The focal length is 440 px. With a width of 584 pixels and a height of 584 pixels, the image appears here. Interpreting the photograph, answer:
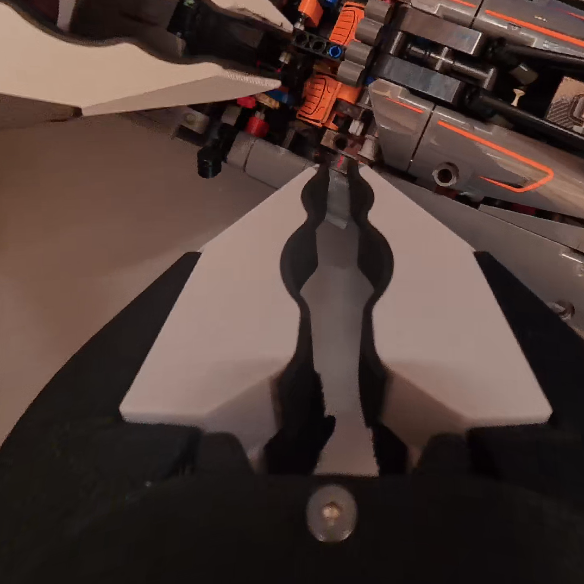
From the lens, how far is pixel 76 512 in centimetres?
6.2

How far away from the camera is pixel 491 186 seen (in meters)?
0.131

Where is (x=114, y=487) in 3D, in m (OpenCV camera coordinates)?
(-0.021, 0.023, 0.063)

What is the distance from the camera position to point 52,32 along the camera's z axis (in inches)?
4.75

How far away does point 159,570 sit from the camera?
0.173 ft

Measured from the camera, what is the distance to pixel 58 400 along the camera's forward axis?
0.073 meters

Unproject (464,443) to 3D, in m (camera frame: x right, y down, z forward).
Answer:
(0.024, 0.020, 0.062)

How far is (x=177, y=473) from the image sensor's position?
6.5 cm

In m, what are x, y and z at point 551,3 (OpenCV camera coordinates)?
(0.082, -0.091, 0.116)

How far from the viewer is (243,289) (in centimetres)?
8.7

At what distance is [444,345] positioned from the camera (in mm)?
74

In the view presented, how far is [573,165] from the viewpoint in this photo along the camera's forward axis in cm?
11.9
